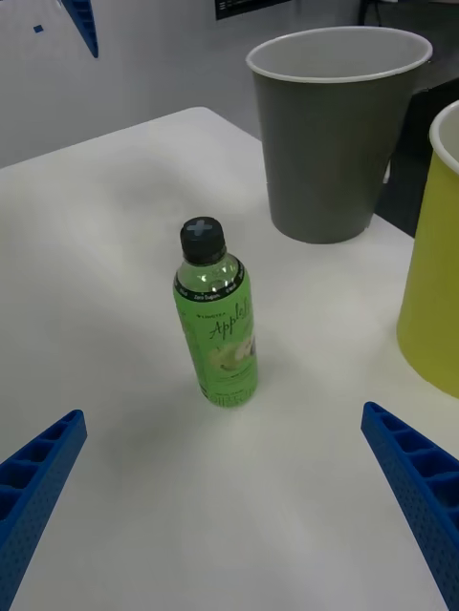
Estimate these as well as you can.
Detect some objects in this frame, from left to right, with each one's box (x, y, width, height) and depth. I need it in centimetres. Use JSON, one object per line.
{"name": "green juice bottle", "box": [174, 217, 83, 191], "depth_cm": 27.8}
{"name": "gray cup", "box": [247, 27, 185, 216], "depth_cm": 39.4}
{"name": "yellow cup", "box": [397, 101, 62, 296], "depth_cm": 35.8}

